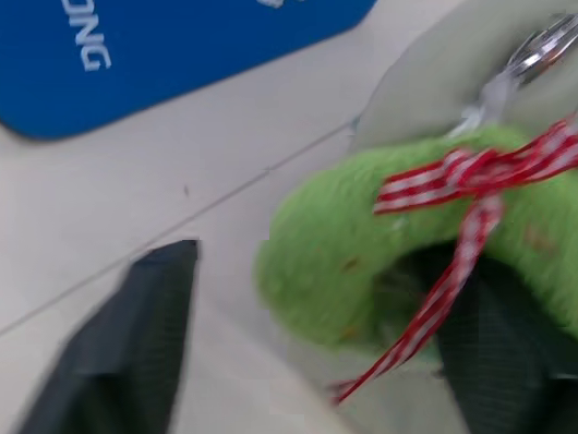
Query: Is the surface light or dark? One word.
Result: Light
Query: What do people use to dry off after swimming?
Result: A towel
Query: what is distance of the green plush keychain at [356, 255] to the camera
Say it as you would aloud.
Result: eight centimetres
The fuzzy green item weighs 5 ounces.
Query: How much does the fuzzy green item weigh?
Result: The fuzzy green item weighs 5 ounces.
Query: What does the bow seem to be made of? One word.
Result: Ribbon
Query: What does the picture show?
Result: A fuzzy green object with a red and white striped ribbon lies on a pale surface between dark gripper fingers, near a blue item with white lettering.
